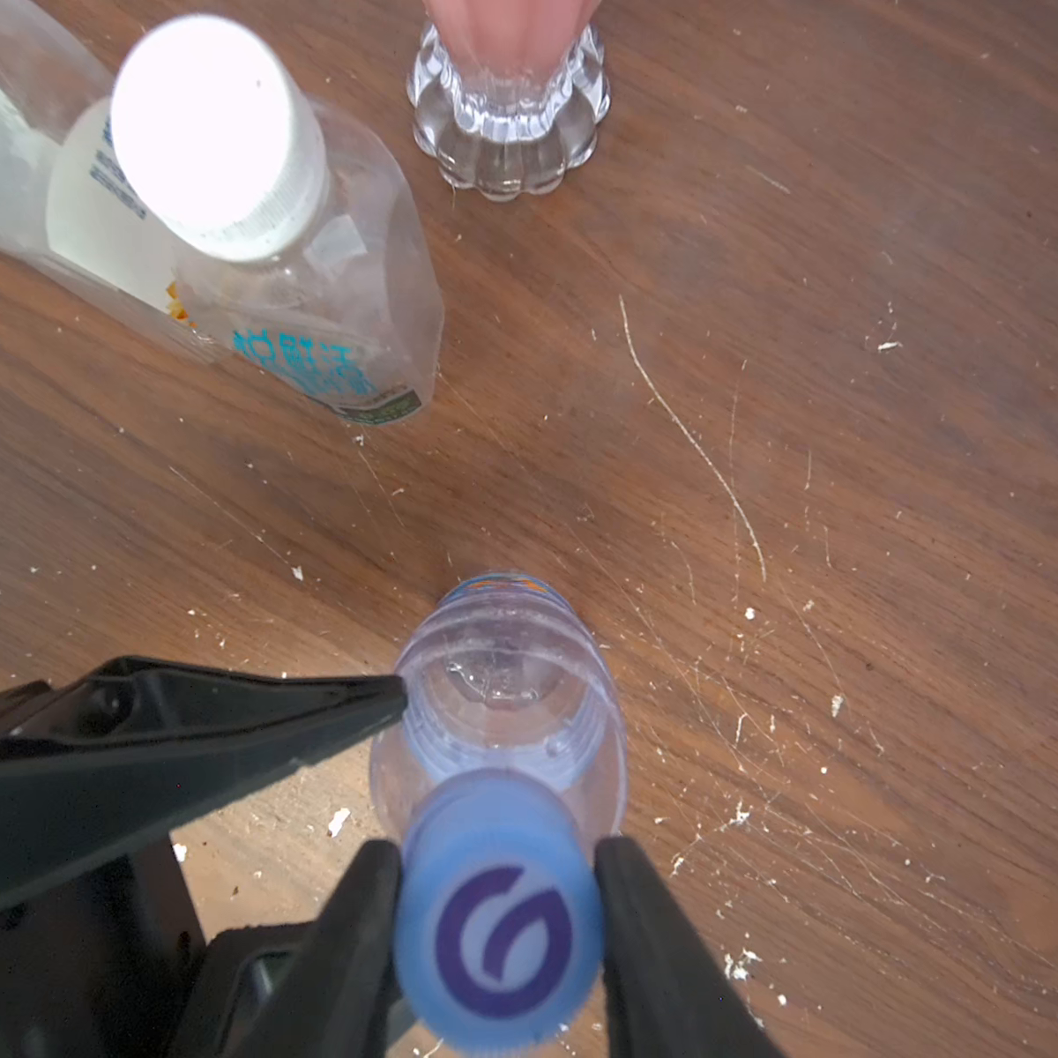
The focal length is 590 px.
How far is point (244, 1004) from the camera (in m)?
0.145
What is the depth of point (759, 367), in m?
0.294
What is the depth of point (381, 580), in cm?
29.1
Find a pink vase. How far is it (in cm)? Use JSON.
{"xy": [505, 82], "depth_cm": 23.2}
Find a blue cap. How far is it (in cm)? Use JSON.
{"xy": [499, 905], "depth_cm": 8.1}
